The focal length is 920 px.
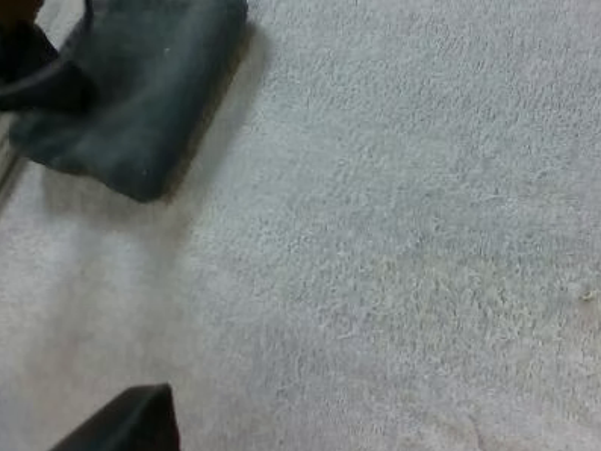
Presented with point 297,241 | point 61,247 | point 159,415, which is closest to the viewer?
point 159,415

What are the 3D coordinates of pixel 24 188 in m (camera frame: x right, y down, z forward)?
(-0.198, -0.027, 0.691)

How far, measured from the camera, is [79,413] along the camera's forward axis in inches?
22.85

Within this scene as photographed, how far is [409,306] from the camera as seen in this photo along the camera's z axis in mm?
487

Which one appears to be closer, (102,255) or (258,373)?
(258,373)

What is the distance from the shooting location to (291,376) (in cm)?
51.0

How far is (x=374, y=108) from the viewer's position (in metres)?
0.550

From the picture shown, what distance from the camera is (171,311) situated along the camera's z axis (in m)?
0.574

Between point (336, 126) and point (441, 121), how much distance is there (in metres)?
0.070

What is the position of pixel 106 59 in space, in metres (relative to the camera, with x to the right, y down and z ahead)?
(-0.133, -0.115, 0.660)

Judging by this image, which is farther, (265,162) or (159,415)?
(265,162)

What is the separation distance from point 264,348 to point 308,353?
0.030 metres

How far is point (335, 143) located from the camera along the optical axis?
556 millimetres

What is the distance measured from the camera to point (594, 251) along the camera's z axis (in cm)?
44.2

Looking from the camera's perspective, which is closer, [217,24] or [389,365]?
[389,365]

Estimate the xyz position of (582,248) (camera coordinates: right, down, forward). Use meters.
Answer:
(0.139, 0.012, 0.447)

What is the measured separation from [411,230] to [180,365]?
6.35 inches

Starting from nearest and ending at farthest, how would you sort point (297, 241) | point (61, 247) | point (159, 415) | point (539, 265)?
point (159, 415)
point (539, 265)
point (297, 241)
point (61, 247)

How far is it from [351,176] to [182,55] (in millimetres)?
151

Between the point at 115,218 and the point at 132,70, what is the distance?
0.334ft

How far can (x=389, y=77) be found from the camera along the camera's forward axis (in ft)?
1.815

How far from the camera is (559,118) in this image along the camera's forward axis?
18.93 inches

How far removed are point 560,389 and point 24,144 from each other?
412 millimetres
